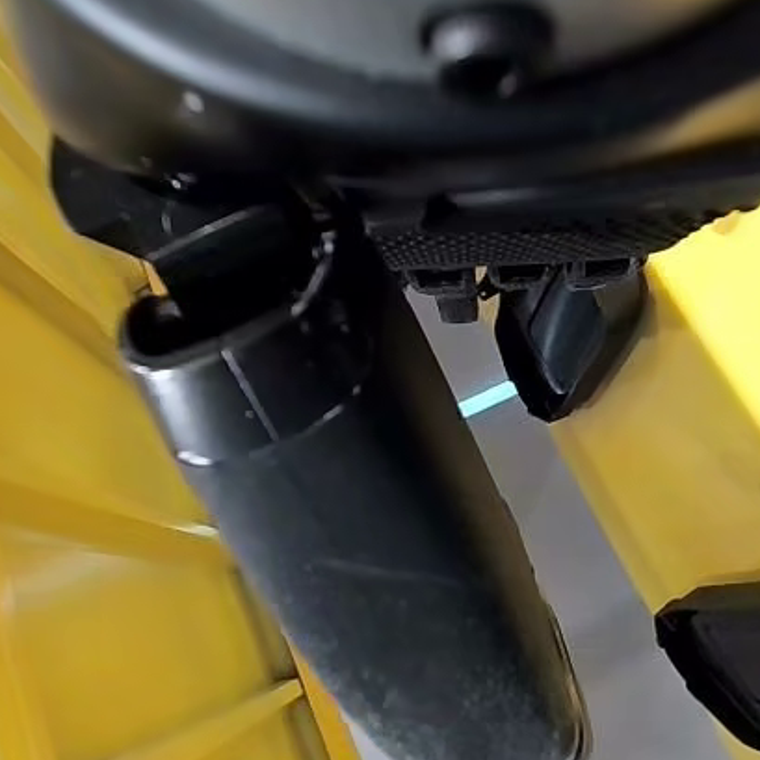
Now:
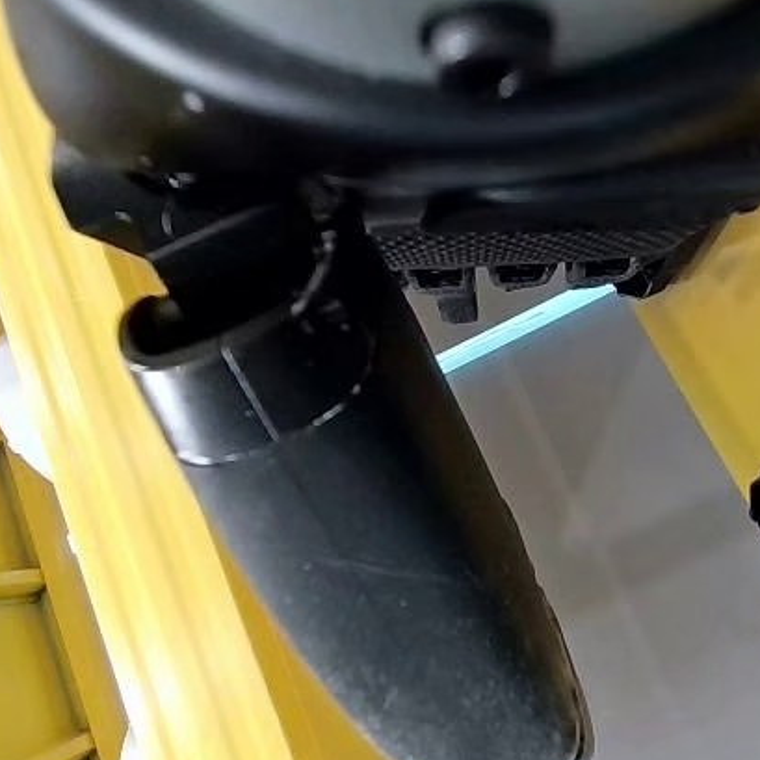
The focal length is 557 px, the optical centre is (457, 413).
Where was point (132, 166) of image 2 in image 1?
on the gripper
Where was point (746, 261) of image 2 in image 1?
[643, 404]
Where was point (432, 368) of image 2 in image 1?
on the gripper
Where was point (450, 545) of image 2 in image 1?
on the gripper
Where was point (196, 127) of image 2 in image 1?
on the gripper
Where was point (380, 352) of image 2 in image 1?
on the gripper
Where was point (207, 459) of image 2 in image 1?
on the gripper
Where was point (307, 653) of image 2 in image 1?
on the gripper
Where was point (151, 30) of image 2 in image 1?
on the gripper
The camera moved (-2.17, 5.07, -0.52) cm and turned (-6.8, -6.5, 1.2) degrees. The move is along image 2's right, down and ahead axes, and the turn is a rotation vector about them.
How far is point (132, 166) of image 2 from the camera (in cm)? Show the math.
Same point in image 1: it moves with the camera, so can't triangulate
Depth by eye ≈ 5.1 cm
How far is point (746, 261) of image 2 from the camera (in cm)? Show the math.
Same point in image 1: (643, 404)
Lens distortion: small
Corrected for the turn = (643, 404) rotated by (6.8, 6.5, -1.2) degrees = (718, 331)
Parallax in y = 331 - 261 = 70 px
Pixels from centre = 331 - 413 = -82 px
Depth = (focal length × move down - pixels from centre × move ahead) / parallax = (557 × 5.07 - (-82) × (-0.52)) / 70 = (2823.99 - 42.64) / 70 = 2781.35 / 70 = 39.7 cm
